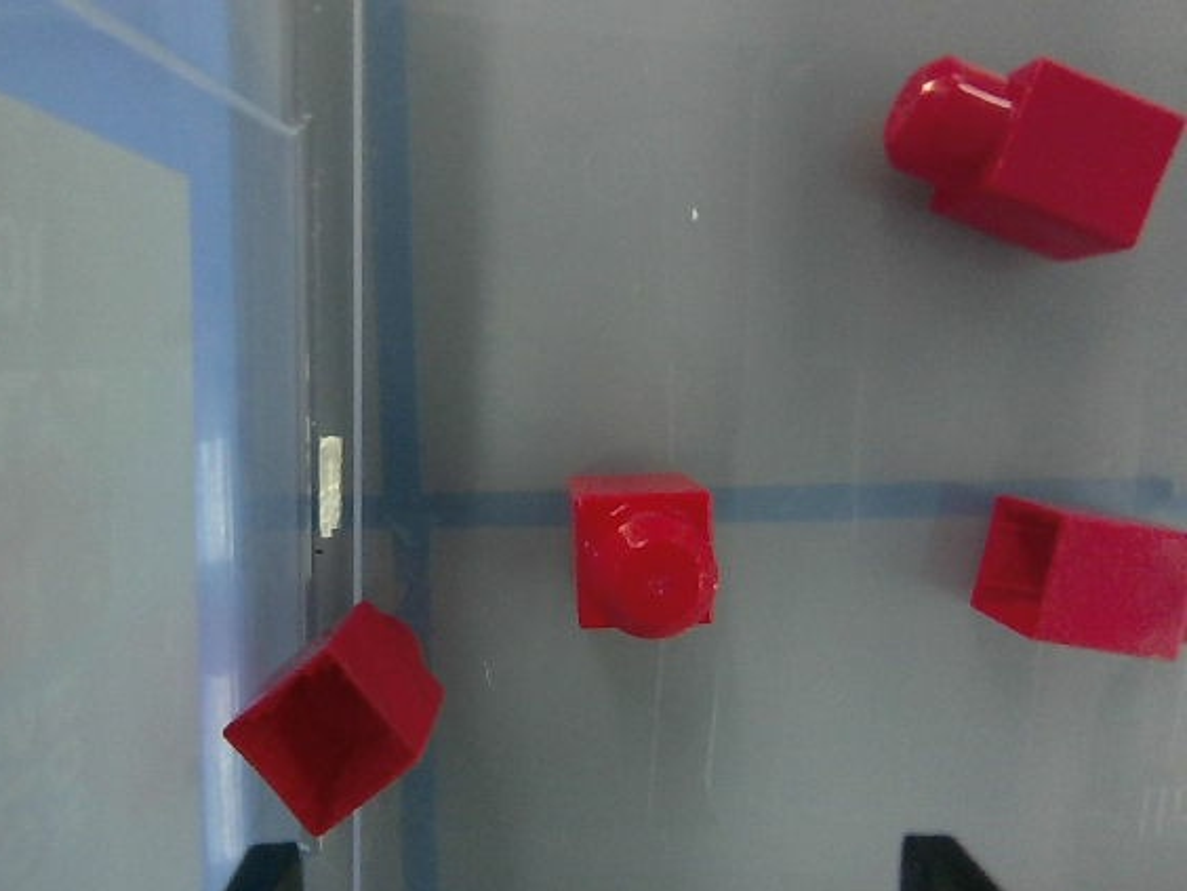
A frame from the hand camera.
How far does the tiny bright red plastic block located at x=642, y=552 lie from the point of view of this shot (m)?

0.21 m

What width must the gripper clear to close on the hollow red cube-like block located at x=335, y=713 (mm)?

33 mm

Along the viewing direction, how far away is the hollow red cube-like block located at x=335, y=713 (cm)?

21 cm

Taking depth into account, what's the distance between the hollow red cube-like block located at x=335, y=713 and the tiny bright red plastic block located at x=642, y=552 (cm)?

8 cm

